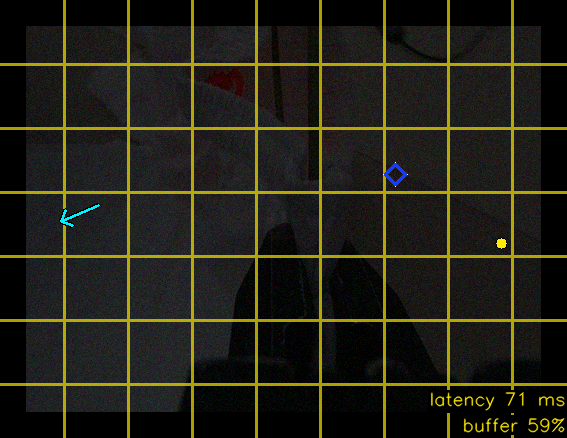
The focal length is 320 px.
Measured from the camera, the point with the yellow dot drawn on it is 300 millimeters away.
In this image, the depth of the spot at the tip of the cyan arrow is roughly 253 millimeters.
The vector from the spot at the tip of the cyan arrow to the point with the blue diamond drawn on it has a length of 309 millimeters.
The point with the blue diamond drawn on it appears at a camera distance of 327 millimeters.
